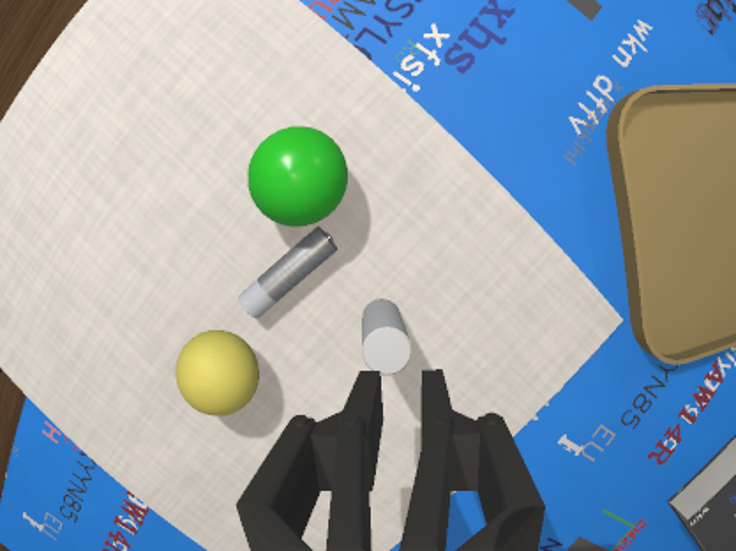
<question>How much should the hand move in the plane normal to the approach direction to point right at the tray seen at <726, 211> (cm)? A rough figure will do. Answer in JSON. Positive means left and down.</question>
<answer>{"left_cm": -19, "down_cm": -6}</answer>
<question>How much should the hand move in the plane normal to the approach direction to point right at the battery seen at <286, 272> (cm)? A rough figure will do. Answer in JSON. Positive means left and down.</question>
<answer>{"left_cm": 5, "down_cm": -3}</answer>
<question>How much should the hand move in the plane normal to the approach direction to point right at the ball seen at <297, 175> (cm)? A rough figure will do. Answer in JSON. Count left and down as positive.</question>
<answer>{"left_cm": 4, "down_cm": -8}</answer>
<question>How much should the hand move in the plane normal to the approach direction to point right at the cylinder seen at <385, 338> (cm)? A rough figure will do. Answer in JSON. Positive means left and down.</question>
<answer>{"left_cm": 1, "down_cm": -2}</answer>
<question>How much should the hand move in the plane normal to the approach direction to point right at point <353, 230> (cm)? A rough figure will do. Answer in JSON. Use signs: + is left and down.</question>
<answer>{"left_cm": 2, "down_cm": -5}</answer>
